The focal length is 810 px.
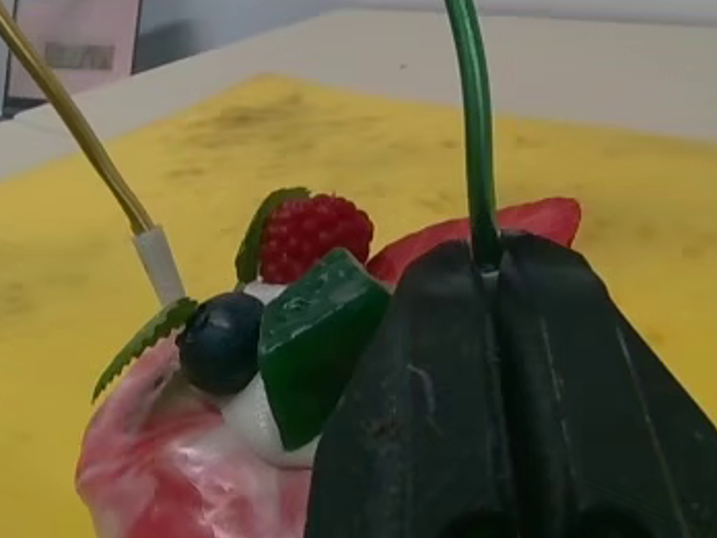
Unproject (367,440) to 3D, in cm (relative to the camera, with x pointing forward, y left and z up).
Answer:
(6.6, -0.1, -1.3)

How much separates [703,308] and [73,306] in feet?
0.75

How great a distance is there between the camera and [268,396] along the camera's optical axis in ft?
0.36

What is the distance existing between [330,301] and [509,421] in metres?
0.04

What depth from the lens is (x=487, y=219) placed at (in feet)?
0.31

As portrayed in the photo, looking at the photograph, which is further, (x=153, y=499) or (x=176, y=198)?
(x=176, y=198)

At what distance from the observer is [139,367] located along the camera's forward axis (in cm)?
13.2

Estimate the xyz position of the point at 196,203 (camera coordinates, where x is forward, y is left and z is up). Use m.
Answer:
(0.391, 0.077, 0.032)

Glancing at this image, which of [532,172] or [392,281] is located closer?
[392,281]

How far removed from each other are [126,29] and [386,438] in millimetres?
1096

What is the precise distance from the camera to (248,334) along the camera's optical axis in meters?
0.12

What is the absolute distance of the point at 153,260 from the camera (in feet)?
0.47

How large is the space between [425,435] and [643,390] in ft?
0.06

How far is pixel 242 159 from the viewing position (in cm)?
43.7

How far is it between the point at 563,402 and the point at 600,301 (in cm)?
1.6

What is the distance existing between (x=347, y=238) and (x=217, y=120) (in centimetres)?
40.3

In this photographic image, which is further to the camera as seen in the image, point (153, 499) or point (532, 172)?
point (532, 172)

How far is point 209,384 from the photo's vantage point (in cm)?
11.7

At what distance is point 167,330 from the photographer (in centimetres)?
13.0

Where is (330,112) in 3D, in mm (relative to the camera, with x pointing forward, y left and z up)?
(488, 17, 96)

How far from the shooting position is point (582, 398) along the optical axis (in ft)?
0.22
